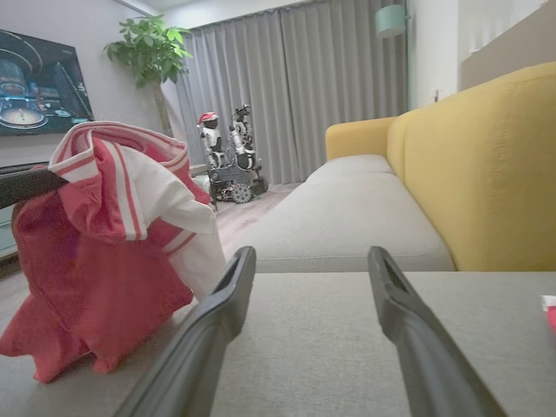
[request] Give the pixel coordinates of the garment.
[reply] x=104, y=260
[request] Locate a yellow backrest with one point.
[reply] x=527, y=167
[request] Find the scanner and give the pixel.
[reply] I can't tell, because I don't see any scanner.
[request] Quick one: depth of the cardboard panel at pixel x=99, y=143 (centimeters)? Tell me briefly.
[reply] I don't see a cardboard panel.
